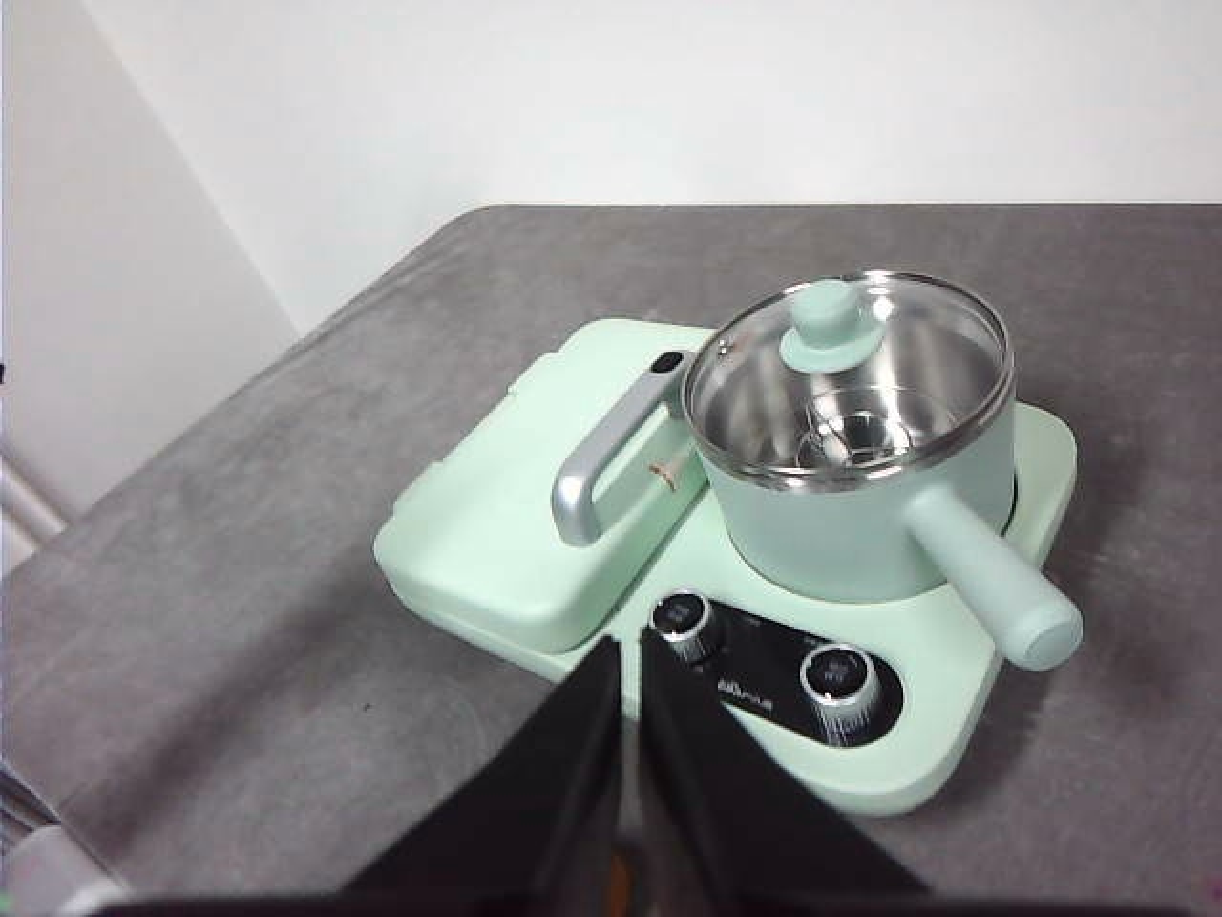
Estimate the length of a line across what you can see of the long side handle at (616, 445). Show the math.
Real size ≈ 13.0 cm
Edges: (558, 532), (680, 352)
Size in pixels = √((680 − 558)² + (532 − 352)²) = 217 px
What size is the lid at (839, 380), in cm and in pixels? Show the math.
Real size ≈ 15.1 cm
Edges: (694, 427), (1004, 329)
Size in pixels = √((1004 − 694)² + (427 − 329)²) = 325 px
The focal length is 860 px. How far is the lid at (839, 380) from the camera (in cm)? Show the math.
Distance from the camera = focal length × real size / size in pixels = 860 × 15.1 / 325 = 40.0 cm
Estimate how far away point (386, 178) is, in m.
1.21
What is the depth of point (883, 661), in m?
0.40
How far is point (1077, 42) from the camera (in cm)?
64.9
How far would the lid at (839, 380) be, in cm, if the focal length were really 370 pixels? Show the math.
Distance from the camera = focal length × real size / size in pixels = 370 × 15.1 / 325 = 17.2 cm
